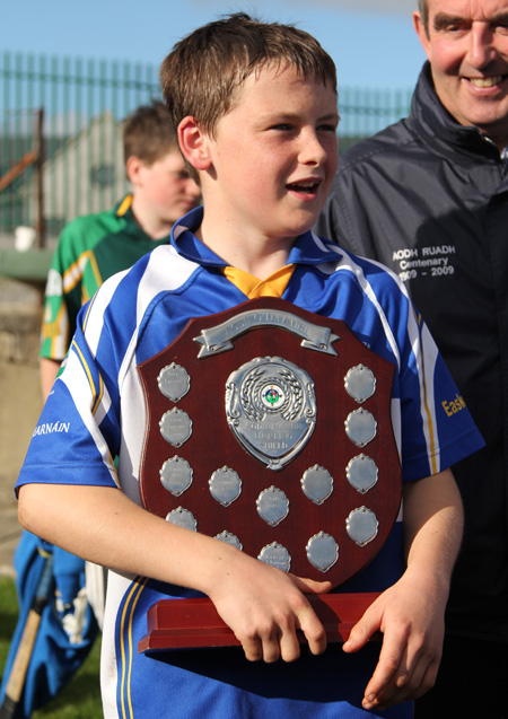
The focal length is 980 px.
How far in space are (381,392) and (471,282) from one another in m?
0.81

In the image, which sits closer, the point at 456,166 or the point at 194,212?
the point at 194,212

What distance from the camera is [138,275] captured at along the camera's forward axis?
1.87 metres

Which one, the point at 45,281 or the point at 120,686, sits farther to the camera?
the point at 45,281

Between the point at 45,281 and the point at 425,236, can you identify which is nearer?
the point at 425,236

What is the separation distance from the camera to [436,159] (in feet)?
8.50

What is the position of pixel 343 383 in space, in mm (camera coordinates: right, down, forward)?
(161, 43, 1750)

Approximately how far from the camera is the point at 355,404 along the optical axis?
1747 millimetres

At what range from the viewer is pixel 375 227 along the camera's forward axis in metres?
2.59

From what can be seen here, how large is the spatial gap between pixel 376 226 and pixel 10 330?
6.13m

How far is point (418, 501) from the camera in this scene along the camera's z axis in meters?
1.86

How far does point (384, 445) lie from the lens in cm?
175

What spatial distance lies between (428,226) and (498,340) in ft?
1.15

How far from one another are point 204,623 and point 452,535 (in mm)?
504

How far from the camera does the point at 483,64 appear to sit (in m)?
2.47

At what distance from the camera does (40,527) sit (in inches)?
66.1

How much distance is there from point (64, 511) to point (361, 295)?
0.70 m

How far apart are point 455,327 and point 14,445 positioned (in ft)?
20.6

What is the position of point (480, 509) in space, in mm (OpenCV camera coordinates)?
(562, 373, 2424)

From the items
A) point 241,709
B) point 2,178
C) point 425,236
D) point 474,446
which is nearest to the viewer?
point 241,709

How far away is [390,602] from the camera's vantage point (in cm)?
163

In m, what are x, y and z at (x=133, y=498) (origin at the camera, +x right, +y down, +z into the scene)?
(-0.21, 0.25, 1.74)

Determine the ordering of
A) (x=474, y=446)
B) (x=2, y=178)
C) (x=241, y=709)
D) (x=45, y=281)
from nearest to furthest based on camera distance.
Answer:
(x=241, y=709) < (x=474, y=446) < (x=45, y=281) < (x=2, y=178)
